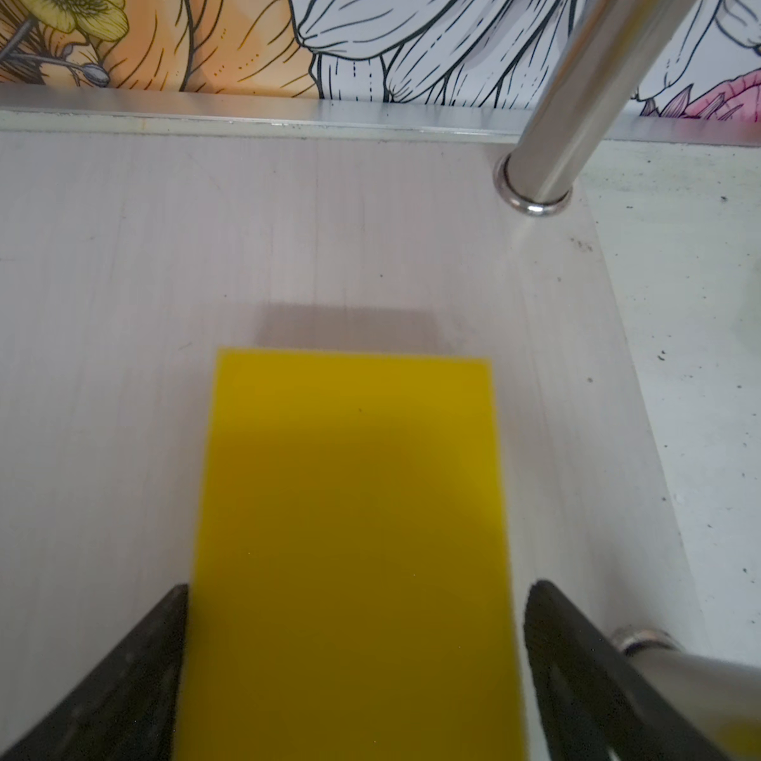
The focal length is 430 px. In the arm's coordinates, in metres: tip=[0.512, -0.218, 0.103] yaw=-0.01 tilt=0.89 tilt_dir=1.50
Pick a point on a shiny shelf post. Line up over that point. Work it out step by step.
Shiny shelf post: pixel (562, 99)
Spot straight below the gripper: (361, 614)
Error right in the image: about 0.064 m
Error up in the image: about 0.135 m
Image right, in the arm's axes = (cos(yaw), sin(yaw)) = (cos(-0.01), sin(-0.01)) = (1.000, -0.010)
Image up, in the arm's axes = (-sin(yaw), cos(yaw)) = (0.010, 1.000)
Move = error right * image right + error up * image up = 0.064 * (1.000, -0.010) + 0.135 * (0.010, 1.000) = (0.065, 0.134) m
New position = tip + move = (0.512, -0.218) + (0.065, 0.134) = (0.577, -0.084) m
Length of the move = sqrt(0.065^2 + 0.134^2) = 0.149 m
Lined up before moving (within 0.02 m)? 0.149 >= 0.02, so no
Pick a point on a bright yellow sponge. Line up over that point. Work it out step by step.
Bright yellow sponge: pixel (351, 527)
Spot straight below the gripper: (361, 614)
Error right in the image: about -0.002 m
Error up in the image: about 0.017 m
Image right, in the arm's axes = (cos(yaw), sin(yaw)) = (cos(-0.01), sin(-0.01)) = (1.000, -0.010)
Image up, in the arm's axes = (-sin(yaw), cos(yaw)) = (0.010, 1.000)
Move = error right * image right + error up * image up = -0.002 * (1.000, -0.010) + 0.017 * (0.010, 1.000) = (-0.002, 0.017) m
New position = tip + move = (0.512, -0.218) + (-0.002, 0.017) = (0.510, -0.201) m
Length of the move = sqrt((-0.002)^2 + 0.017^2) = 0.017 m
Lined up before moving (within 0.02 m)? 0.017 < 0.02, so yes
